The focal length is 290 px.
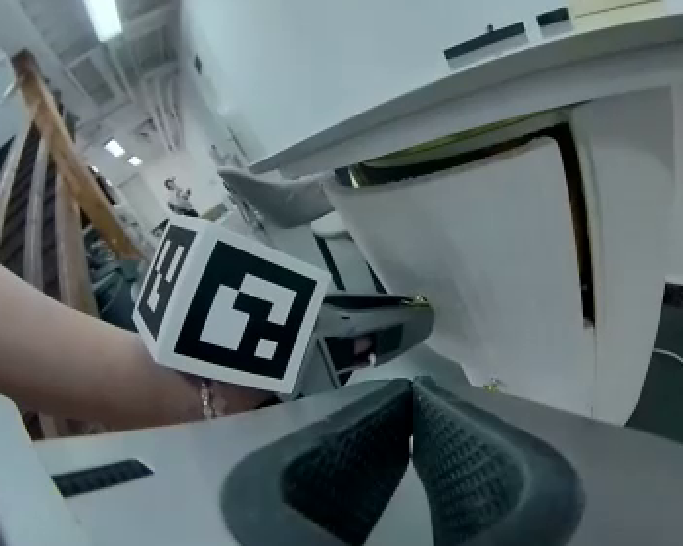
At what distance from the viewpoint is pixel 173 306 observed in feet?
0.382

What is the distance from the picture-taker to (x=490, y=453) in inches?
2.54

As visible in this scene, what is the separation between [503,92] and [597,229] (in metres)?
0.178

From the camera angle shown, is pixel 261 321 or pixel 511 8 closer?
pixel 261 321

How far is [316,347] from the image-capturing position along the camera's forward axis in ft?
0.508

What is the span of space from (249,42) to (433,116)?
191.5 cm

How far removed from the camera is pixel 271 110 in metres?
1.795

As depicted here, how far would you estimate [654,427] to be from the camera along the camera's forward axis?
0.397m

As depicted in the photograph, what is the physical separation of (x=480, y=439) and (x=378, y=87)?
110.2 cm

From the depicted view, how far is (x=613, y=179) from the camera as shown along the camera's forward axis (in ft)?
0.499

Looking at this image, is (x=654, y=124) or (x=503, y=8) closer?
(x=654, y=124)

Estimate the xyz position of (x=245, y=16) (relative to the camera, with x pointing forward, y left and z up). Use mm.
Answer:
(1286, 605, 1357)

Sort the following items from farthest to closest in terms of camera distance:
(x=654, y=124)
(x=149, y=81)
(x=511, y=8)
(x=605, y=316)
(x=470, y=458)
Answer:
(x=149, y=81) → (x=511, y=8) → (x=605, y=316) → (x=654, y=124) → (x=470, y=458)

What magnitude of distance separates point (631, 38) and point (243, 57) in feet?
7.057

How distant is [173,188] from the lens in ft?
15.780

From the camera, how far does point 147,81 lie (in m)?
3.132

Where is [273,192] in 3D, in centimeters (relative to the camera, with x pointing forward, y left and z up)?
(86.2, 20.6, 23.0)

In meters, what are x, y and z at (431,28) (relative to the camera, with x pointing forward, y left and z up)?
(0.604, -0.212, 0.651)

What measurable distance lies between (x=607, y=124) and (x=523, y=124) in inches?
2.39

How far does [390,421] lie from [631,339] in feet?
1.248

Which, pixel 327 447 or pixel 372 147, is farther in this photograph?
pixel 372 147

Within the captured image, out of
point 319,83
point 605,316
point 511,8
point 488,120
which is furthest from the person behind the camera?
point 319,83

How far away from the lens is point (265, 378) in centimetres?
13.3
